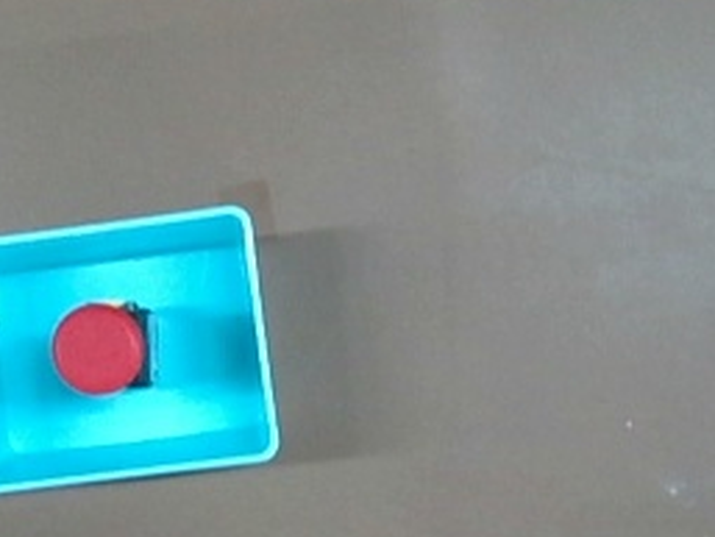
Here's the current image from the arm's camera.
Camera distance of the spot at column 159, row 301? No need to be exact. Spell it out.

Fifty-two centimetres

Checking: how far is the red button at column 98, row 346 from my camera right now? No need to be exact. Spell it out.

Forty-four centimetres

Could you estimate how far the cyan box at column 121, row 466 is from the camera? No need to be exact. Spell it out.

Forty-six centimetres

